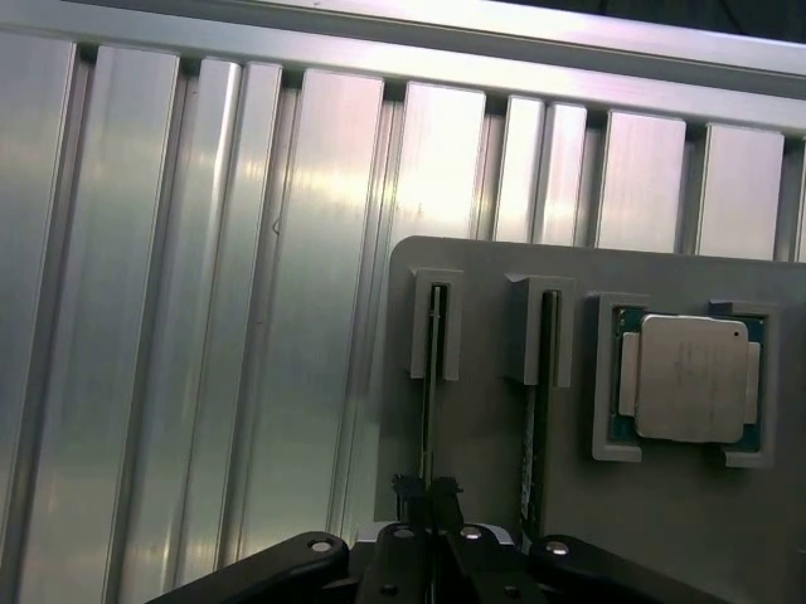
In reality, the square silver processor is four centimetres wide.
